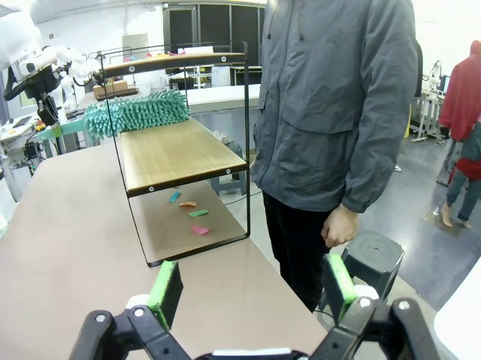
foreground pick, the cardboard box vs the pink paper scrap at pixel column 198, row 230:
The pink paper scrap.
